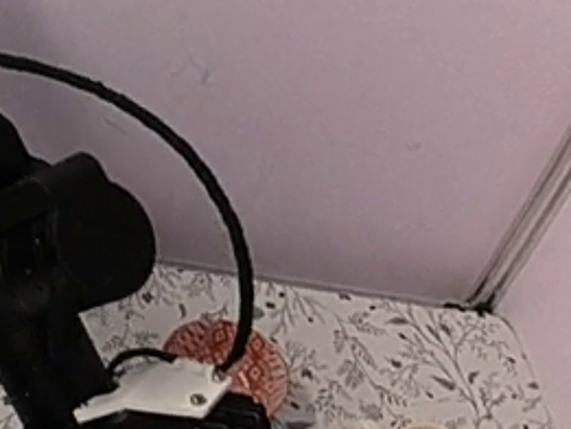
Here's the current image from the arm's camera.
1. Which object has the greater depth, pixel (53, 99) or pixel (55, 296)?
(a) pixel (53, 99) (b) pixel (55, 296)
a
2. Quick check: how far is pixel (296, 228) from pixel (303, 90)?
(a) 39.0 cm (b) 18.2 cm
b
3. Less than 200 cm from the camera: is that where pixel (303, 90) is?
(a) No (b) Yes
b
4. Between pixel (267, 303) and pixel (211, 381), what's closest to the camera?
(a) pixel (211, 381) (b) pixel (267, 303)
a
